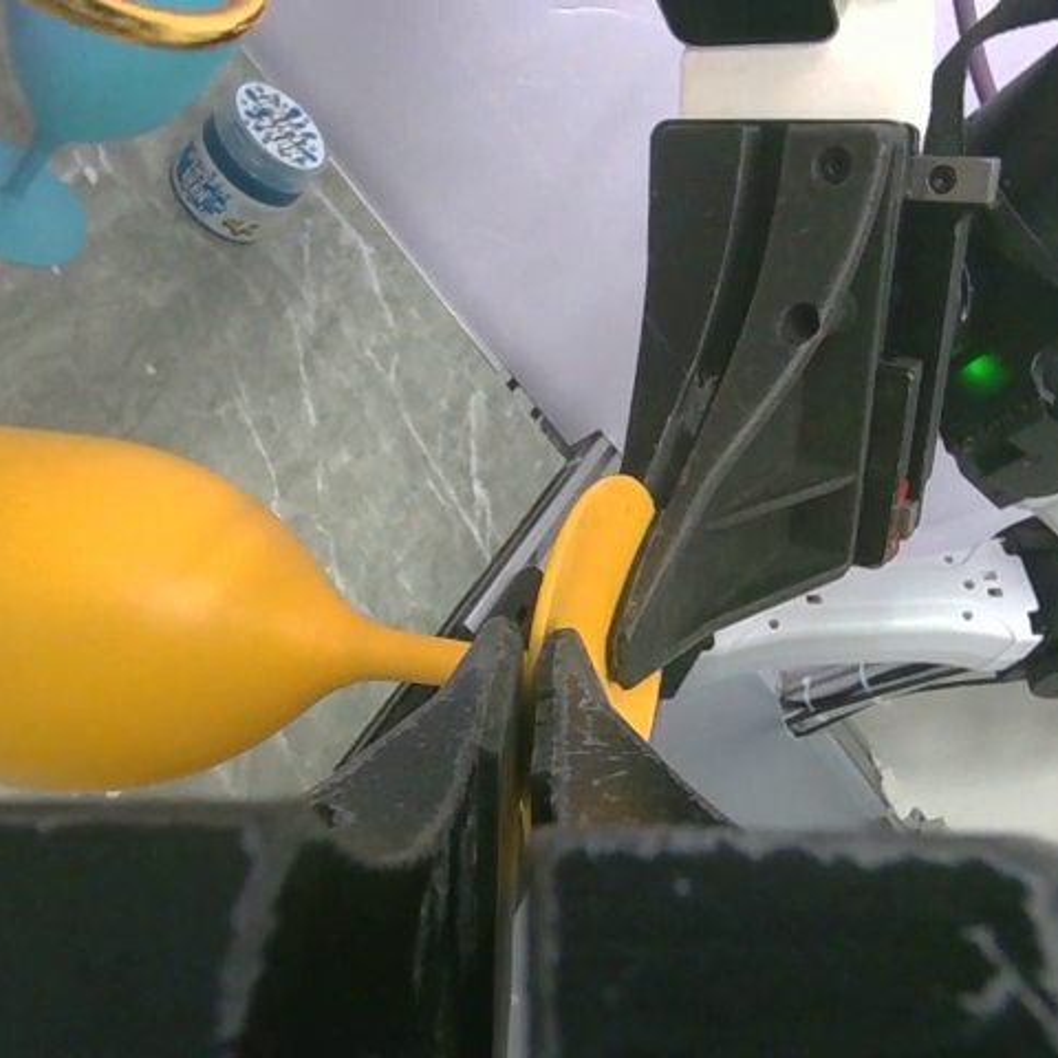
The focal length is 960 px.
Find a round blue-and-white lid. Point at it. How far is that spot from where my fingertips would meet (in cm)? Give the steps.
Where the fingertips would meet: at (538, 647), depth: about 14.9 cm
Round blue-and-white lid: at (278, 122), depth: about 54.3 cm
Forward = object depth - fingertip depth = 54.3 - 14.9 = 39.4 cm
Right of the fingertips: about -16.5 cm
Down from the fingertips: about -25.4 cm
Straight-line distance = sqrt(forward^2 + right^2 + down^2) = sqrt(39.4^2 + (-16.5)^2 + (-25.4)^2) = 49.7 cm
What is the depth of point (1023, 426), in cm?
30.7
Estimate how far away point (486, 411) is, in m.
0.69
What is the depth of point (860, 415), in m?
0.21
